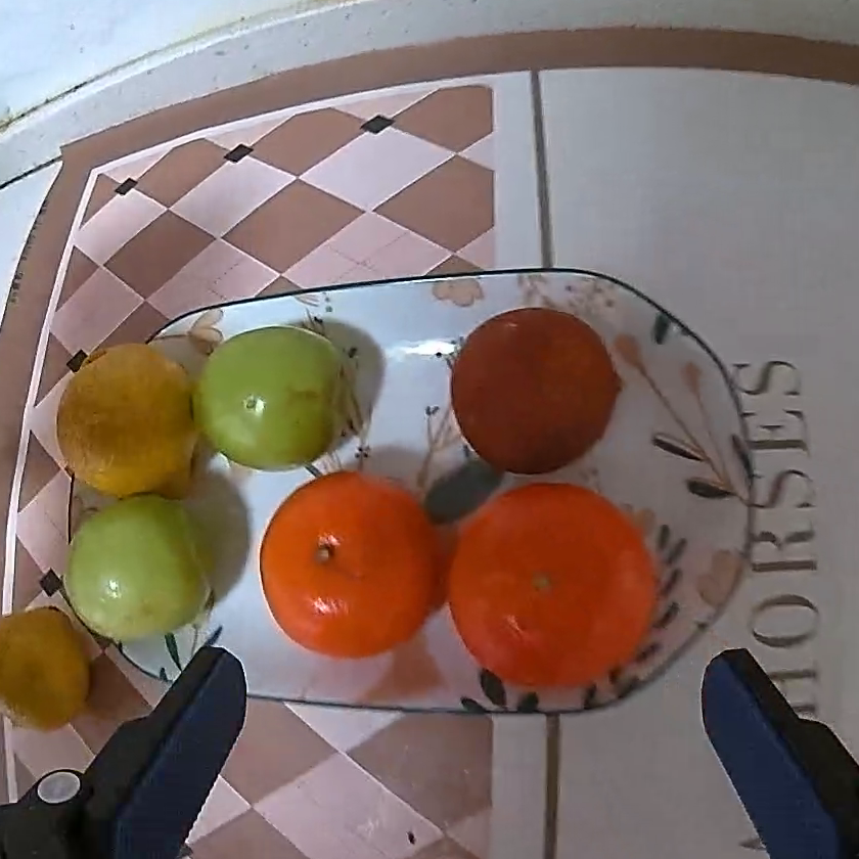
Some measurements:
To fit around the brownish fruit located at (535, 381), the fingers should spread 5 centimeters.
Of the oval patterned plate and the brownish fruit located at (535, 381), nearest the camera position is the brownish fruit.
